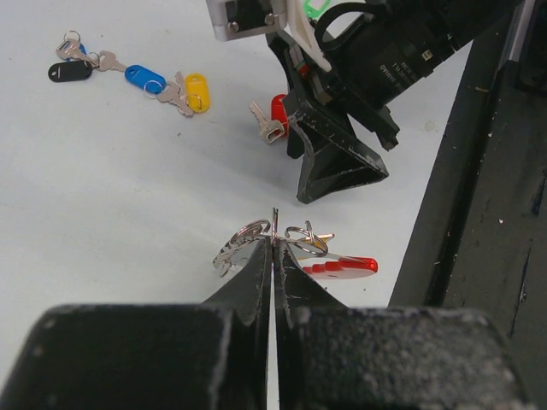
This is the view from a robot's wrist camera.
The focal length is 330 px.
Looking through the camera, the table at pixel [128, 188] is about 0.320 metres away.
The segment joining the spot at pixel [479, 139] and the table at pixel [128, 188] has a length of 0.356 metres.
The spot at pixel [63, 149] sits 0.332 metres from the camera.
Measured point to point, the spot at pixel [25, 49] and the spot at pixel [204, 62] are 0.201 metres apart.
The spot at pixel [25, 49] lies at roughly 0.367 metres from the camera.
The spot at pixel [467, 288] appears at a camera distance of 0.294 metres.
